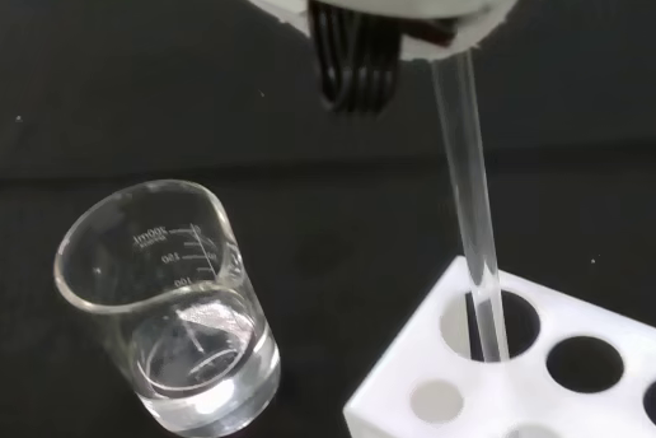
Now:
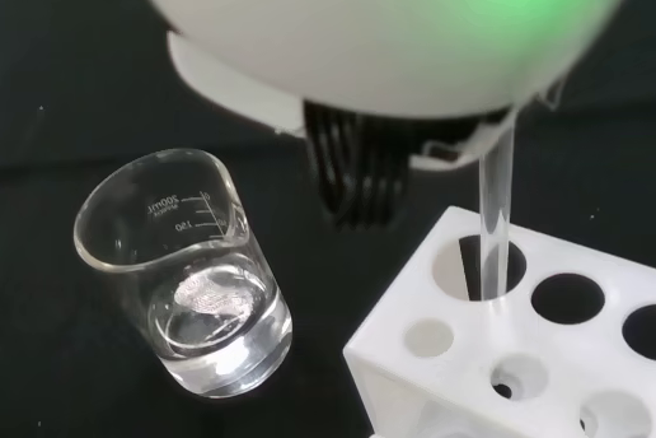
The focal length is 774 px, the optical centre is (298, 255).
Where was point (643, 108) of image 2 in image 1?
[645, 149]
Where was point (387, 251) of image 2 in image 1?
[380, 287]
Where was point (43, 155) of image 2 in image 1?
[20, 168]
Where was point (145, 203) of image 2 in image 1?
[131, 232]
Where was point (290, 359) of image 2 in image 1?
[278, 398]
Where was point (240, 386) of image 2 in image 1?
[224, 427]
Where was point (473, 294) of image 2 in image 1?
[475, 351]
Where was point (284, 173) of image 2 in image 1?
[273, 199]
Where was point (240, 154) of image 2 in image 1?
[228, 176]
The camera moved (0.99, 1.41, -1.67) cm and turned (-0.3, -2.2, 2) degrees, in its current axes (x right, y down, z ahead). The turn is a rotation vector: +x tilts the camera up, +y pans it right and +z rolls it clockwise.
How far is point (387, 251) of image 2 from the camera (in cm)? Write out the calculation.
Match in image 1: (380, 287)
Lens distortion: small
Corrected for the turn = (380, 287) rotated by (0.3, 2.2, -2) degrees = (411, 280)
Parallax in y = 280 - 251 = 29 px
Pixels from centre = 280 - 255 = 25 px
Depth = (focal length · move down - pixels from centre · move ahead) / parallax = (774 · 1.41 - 25 · (-1.67)) / 29 = (1091.34 - (-41.75)) / 29 = 1133.09 / 29 = 39.1 cm
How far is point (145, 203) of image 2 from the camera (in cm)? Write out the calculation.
Match in image 1: (131, 232)
Lens distortion: small
Corrected for the turn = (131, 232) rotated by (0.3, 2.2, -2) degrees = (161, 233)
Parallax in y = 233 - 203 = 30 px
Pixels from centre = 233 - 255 = -22 px
Depth = (focal length · move down - pixels from centre · move ahead) / parallax = (774 · 1.41 - (-22) · (-1.67)) / 30 = (1091.34 - 36.74) / 30 = 1054.6 / 30 = 35.2 cm
